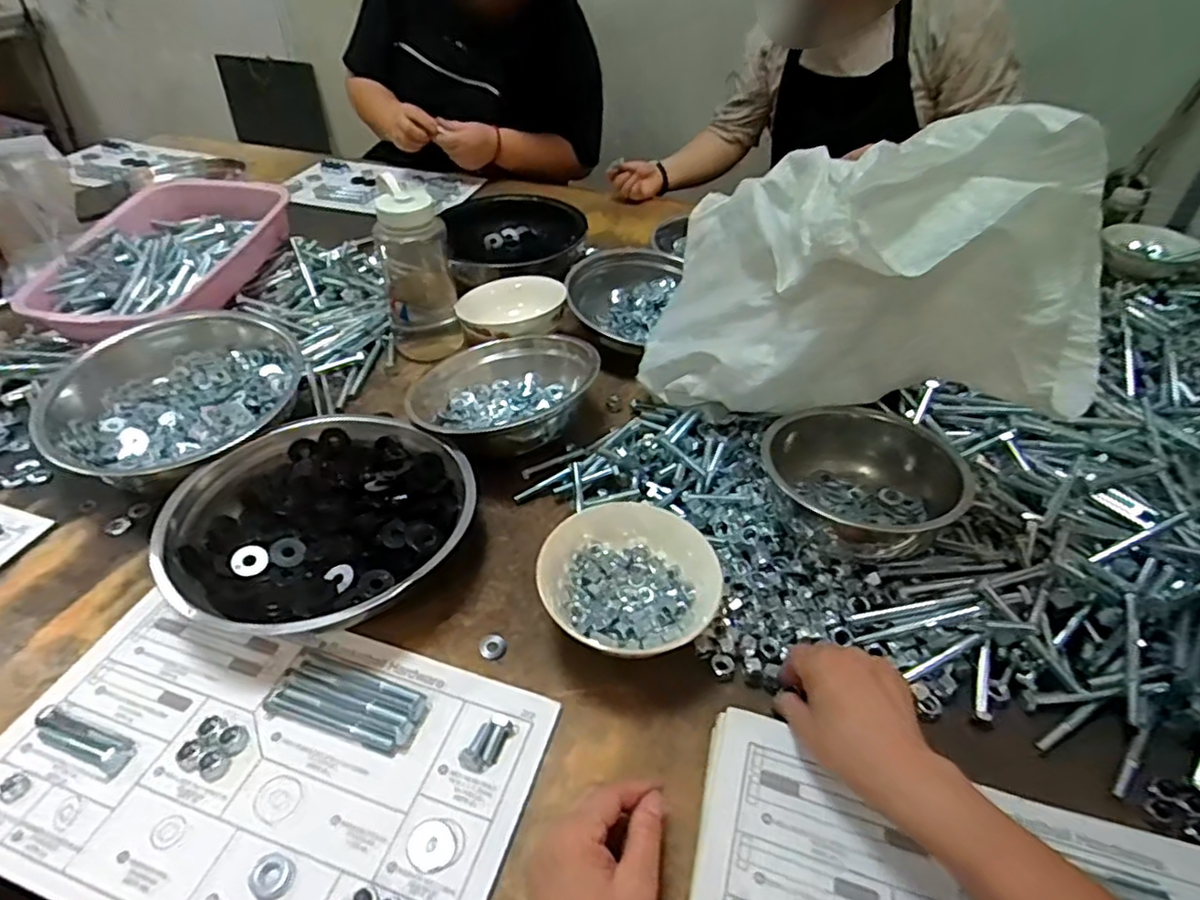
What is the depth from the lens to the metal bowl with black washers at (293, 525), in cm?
60.5
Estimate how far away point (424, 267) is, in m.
0.790
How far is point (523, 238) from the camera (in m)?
1.000
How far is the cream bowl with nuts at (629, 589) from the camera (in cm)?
55.5
